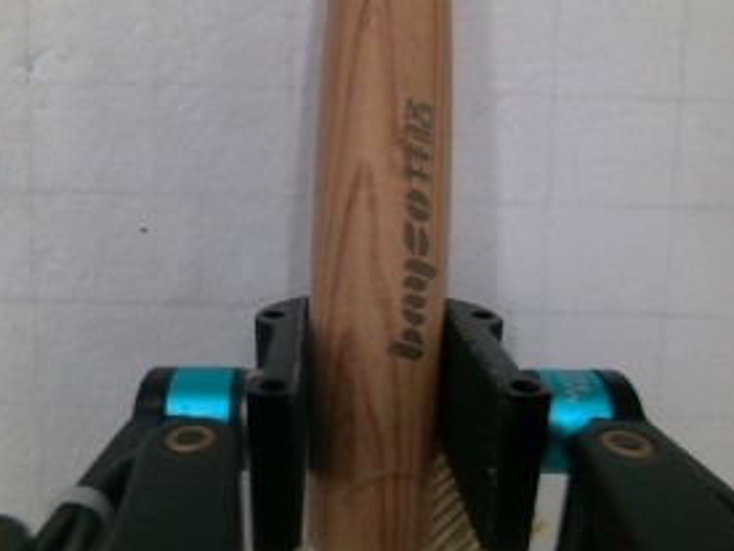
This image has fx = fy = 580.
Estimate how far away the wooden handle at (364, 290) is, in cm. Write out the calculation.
Actual size: about 1.8 cm
Edge pixels: (312, 288), (442, 294)
Size in the image = sqrt((442 - 312)^2 + (294 - 288)^2) = 130 px
Distance = focal length * actual size / size in the image = 580 * 1.8 / 130 = 8.0 cm
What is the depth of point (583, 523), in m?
0.067
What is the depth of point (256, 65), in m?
0.103
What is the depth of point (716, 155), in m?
0.105
